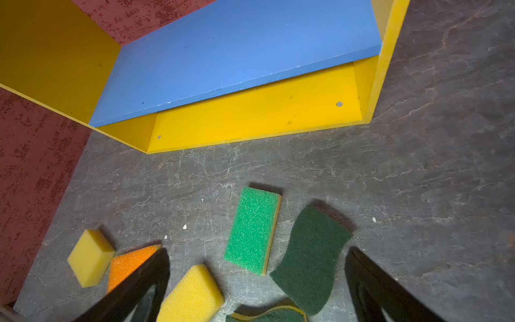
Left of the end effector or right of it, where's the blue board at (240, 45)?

left

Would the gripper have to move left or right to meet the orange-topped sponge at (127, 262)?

left

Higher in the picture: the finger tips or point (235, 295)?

the finger tips

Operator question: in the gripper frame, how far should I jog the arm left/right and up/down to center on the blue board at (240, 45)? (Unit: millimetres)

16 millimetres to the left, 104 millimetres up

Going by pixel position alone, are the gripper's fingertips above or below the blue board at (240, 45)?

below

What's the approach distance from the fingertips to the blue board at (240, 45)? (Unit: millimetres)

~236 millimetres

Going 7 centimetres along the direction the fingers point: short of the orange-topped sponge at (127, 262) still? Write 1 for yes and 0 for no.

1

